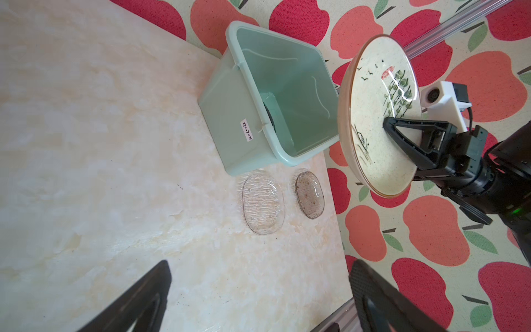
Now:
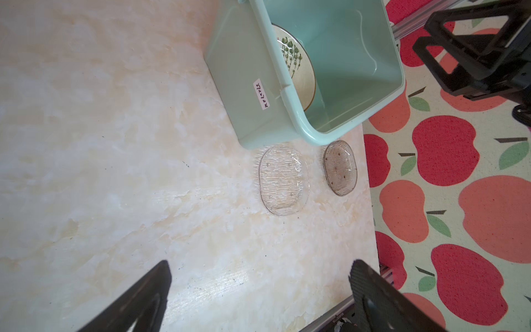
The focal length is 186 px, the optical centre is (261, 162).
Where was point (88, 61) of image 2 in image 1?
[106, 101]
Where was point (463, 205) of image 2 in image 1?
[407, 222]
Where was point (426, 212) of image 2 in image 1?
[382, 232]
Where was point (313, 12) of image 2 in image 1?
[281, 75]
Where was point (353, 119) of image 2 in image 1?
[315, 148]
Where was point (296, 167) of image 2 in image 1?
[273, 193]
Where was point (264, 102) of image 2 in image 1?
[248, 135]
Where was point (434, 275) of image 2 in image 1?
[396, 289]
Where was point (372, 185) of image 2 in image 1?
[338, 212]
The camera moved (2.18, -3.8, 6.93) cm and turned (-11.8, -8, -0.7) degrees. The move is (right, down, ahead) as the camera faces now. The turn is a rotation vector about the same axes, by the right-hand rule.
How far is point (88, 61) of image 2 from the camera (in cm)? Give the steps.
Same point in image 1: (106, 101)
Lens distortion: small, but non-square pixels can throw off triangulation
Depth by eye ≈ 26.5 cm
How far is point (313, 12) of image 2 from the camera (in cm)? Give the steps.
Same point in image 1: (281, 75)
Lens distortion: small, but non-square pixels can throw off triangulation
Depth by eye ≈ 42.9 cm
